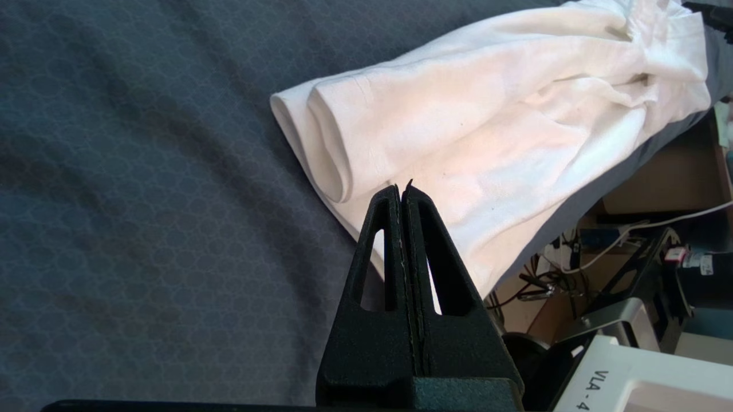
Question: Does this frame include the garment? Return JSON.
Answer: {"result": true}

